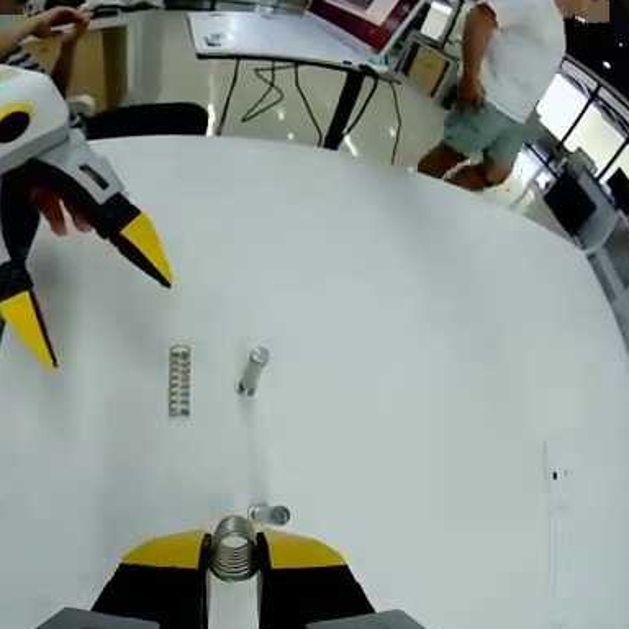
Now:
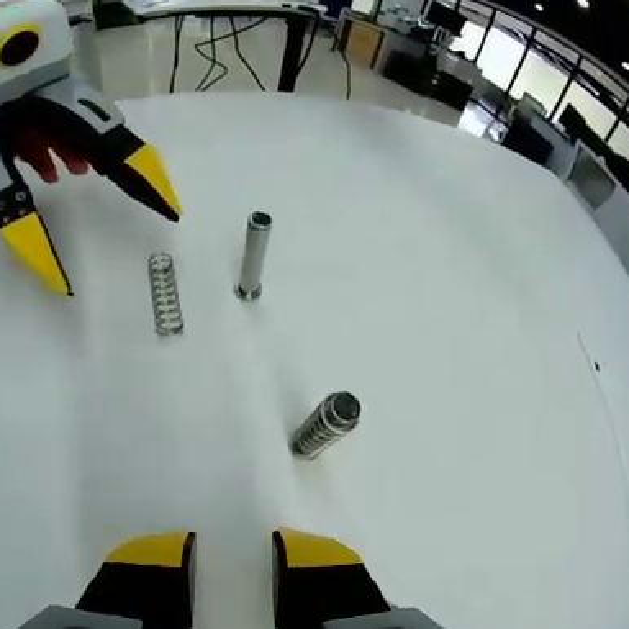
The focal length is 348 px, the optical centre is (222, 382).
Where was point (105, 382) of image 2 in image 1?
[126, 447]
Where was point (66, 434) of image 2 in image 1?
[93, 482]
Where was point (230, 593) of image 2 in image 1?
hidden
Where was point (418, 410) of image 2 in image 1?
[360, 503]
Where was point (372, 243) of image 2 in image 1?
[366, 344]
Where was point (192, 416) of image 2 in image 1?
[186, 485]
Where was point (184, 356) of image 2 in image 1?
[187, 436]
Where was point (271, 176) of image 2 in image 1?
[292, 259]
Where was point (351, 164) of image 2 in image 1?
[372, 247]
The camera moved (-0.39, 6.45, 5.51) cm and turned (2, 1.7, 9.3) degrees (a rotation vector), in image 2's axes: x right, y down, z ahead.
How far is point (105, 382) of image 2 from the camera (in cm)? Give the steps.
Same point in image 1: (126, 447)
Lens distortion: small
Without the rotation = (126, 447) rotated by (-2, -1.7, -9.3) degrees = (127, 476)
Parallax in y = 476 − 382 = 94 px
Pixels from centre = 476 − 382 = 94 px
Depth = (focal length × move down − pixels from centre × move ahead) / parallax = (348 × 6.45 − 94 × 5.51) / 94 = (2244.6 − 517.94) / 94 = 1726.66 / 94 = 18.4 cm
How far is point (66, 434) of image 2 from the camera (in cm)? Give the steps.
Same point in image 1: (93, 482)
Lens distortion: too large to triangulate
Depth ≈ 16.3 cm
